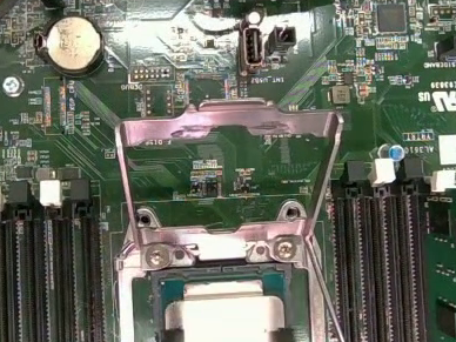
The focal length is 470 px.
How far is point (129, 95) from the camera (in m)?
0.176
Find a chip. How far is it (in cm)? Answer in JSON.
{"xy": [389, 14], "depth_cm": 18.2}
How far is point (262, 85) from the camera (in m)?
0.179
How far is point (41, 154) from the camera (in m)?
0.173
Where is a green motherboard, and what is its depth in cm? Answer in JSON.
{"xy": [447, 81], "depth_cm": 18.3}
